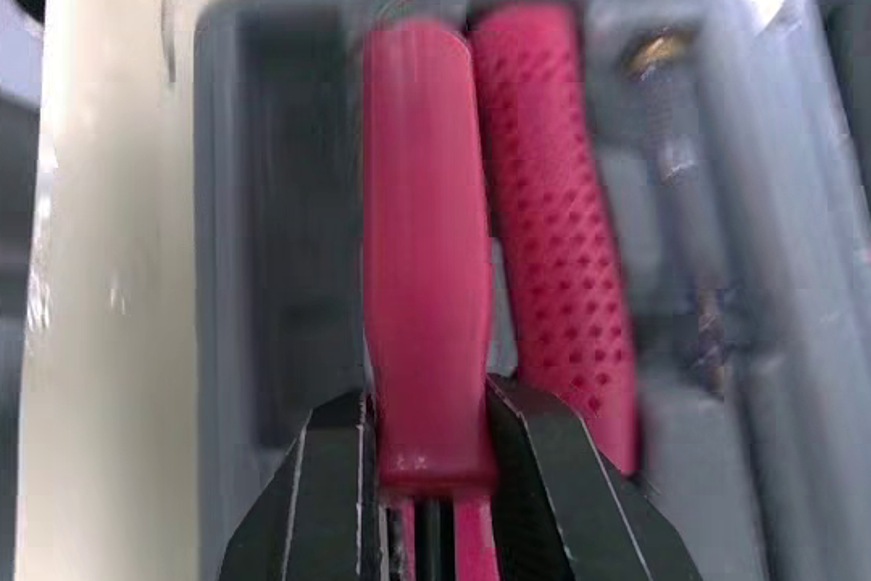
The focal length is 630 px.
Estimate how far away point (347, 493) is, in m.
0.067
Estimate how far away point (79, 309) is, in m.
0.141
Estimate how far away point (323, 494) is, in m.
0.067
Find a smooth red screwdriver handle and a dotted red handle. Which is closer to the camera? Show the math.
Smooth red screwdriver handle: pixel (425, 300), depth ≈ 9.1 cm
Dotted red handle: pixel (555, 271), depth ≈ 11.8 cm
Compare the depths: 9.1 < 11.8
Closer to the camera: smooth red screwdriver handle
